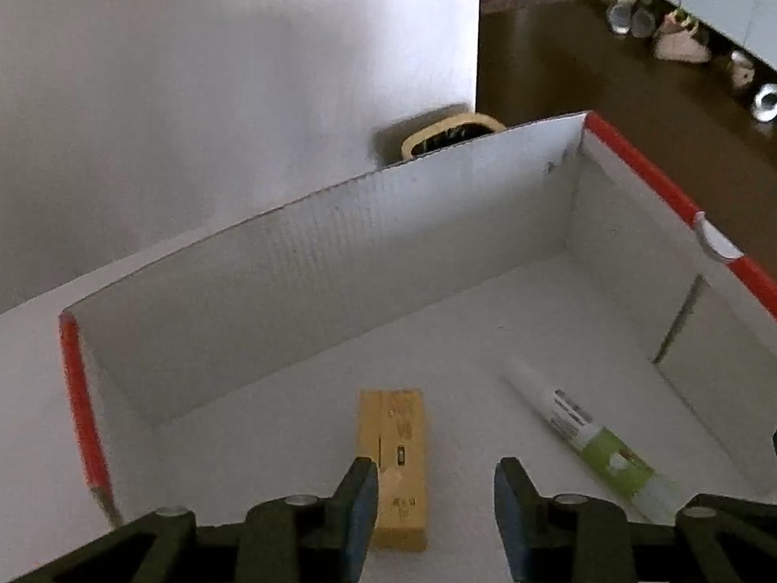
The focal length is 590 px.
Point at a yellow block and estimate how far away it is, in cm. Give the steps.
Pixel: (392, 416)
Endpoints: (390, 390), (393, 548)
Apparent span = sqrt((393 - 390)**2 + (548 - 390)**2) = 158 px
Real span ~ 7.5 cm
Distance = focal length * real span / apparent span = 590 * 7.5 / 158 = 28.0 cm
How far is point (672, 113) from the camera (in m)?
1.804
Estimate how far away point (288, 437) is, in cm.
30.4
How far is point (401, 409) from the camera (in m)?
0.279
